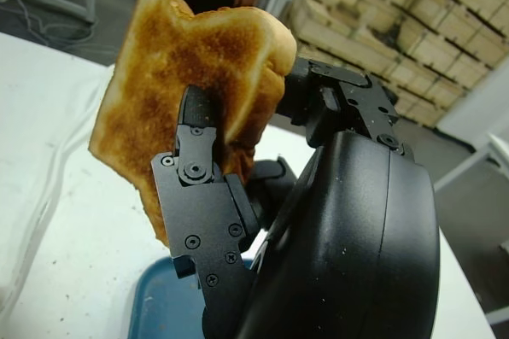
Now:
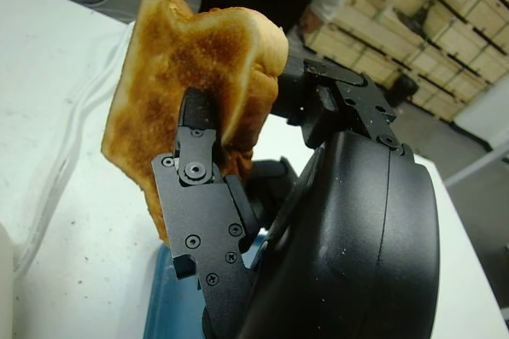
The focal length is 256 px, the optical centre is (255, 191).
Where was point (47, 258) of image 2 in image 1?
[30, 298]
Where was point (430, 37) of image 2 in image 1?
[404, 50]
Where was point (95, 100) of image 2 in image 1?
[75, 142]
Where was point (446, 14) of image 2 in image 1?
[418, 27]
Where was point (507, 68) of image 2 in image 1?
[482, 73]
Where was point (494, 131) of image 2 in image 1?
[475, 133]
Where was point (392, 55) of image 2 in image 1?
[370, 69]
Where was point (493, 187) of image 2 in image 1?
[481, 188]
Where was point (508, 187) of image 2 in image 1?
[496, 187]
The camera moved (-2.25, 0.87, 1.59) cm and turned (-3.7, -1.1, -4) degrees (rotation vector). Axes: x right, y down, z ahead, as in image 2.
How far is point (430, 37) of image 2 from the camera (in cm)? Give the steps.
Match in image 1: (404, 50)
Lens distortion: small
Without the rotation = (404, 50) rotated by (3.7, 1.1, 4) degrees = (427, 37)
Disparity in x = 427 − 430 = -3 px, too small to triangulate
Estimated depth ≈ 245.4 cm
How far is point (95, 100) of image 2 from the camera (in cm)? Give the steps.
Match in image 1: (75, 142)
Lens distortion: small
Without the rotation = (75, 142) rotated by (3.7, 1.1, 4) degrees = (84, 113)
Disparity in y = 113 − 100 = 13 px
Pixels from centre = 113 − 191 = -78 px
Depth = (focal length × move down − pixels from centre × move ahead) / disparity = (256 × 0.87 − (-78) × 1.59) / 13 = (222.72 − (-124.02)) / 13 = 346.74 / 13 = 26.7 cm
